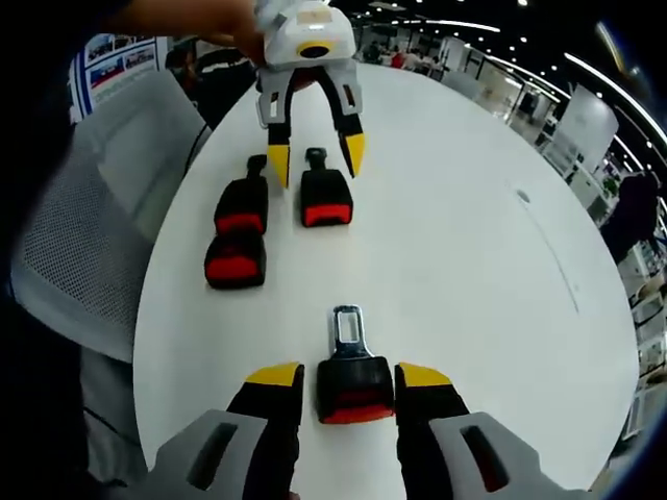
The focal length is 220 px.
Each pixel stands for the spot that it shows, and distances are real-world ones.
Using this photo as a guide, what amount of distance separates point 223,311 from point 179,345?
0.057m

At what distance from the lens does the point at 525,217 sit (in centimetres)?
31.0

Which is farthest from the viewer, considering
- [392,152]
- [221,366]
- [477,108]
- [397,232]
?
[477,108]

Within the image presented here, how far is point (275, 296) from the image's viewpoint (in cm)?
19.0

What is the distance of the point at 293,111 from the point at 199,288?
431mm

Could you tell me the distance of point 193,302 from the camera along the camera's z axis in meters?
0.175

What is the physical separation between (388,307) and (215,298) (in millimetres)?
161

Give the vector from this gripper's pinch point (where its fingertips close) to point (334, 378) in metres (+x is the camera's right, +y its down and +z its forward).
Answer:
(-0.008, 0.020, 0.010)

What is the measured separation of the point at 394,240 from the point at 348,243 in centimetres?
5.1

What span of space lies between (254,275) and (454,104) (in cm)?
101.7

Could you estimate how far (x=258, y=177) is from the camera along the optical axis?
234mm

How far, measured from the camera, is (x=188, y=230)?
0.217m

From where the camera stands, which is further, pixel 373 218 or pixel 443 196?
pixel 443 196

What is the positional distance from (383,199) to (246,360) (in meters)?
0.236

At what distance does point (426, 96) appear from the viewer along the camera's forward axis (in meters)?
0.655

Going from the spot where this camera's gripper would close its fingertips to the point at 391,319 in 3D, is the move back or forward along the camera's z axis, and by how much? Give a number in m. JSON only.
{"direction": "forward", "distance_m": 0.064}

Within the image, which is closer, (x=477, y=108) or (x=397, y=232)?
(x=397, y=232)

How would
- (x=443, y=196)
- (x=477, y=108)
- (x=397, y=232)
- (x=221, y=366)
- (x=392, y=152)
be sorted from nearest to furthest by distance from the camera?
(x=221, y=366) → (x=397, y=232) → (x=443, y=196) → (x=392, y=152) → (x=477, y=108)

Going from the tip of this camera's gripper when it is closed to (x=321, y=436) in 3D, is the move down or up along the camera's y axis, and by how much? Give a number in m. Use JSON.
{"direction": "down", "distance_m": 0.075}

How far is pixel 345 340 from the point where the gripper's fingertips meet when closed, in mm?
45

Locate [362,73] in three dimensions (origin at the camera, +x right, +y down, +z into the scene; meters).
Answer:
(0.102, -0.866, 0.757)

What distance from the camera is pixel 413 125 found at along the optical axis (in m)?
0.435

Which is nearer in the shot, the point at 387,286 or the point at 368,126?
the point at 387,286

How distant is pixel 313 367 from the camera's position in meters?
0.161

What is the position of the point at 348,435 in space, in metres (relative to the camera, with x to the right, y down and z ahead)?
(0.007, 0.138, 0.132)

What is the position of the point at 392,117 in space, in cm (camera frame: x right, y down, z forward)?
(12.7, -34.5, 44.7)

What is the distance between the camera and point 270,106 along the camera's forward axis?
17.1 centimetres
